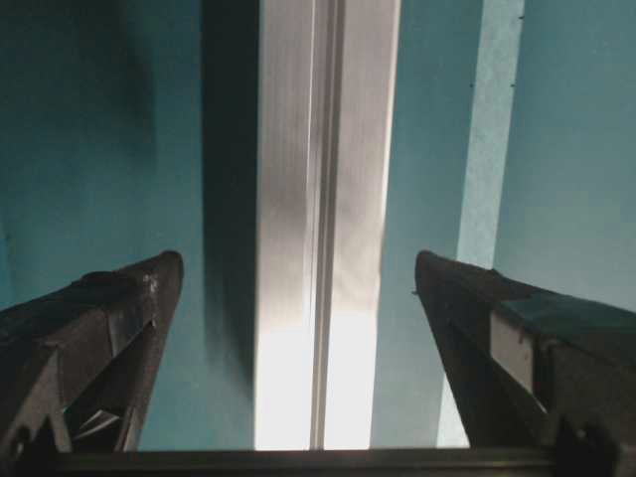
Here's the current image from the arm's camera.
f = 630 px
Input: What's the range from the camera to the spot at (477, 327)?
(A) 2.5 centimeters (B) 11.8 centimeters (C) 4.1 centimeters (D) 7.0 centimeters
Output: B
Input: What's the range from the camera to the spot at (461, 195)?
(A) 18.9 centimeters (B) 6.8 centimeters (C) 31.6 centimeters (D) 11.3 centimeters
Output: A
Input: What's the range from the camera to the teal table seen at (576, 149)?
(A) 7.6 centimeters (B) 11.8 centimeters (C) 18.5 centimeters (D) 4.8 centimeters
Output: C
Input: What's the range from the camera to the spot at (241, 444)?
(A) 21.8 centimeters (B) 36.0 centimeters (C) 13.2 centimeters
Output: A
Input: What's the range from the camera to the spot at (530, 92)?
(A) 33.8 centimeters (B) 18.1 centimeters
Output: B
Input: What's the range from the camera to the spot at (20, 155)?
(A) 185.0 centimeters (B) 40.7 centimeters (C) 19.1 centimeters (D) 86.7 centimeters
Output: C
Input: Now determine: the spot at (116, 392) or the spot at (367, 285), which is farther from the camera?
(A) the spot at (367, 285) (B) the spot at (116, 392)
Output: A
